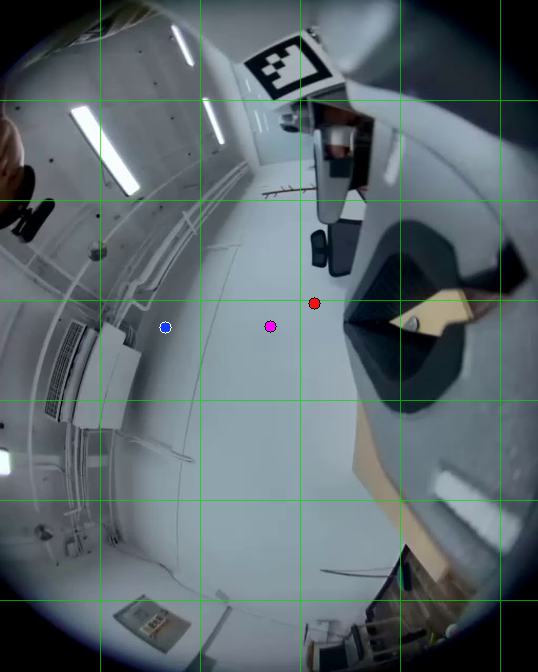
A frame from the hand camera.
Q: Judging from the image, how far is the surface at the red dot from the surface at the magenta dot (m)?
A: 0.46 m
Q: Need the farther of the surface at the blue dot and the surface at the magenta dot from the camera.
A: The surface at the blue dot, it's more distant.
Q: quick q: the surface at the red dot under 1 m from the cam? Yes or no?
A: no
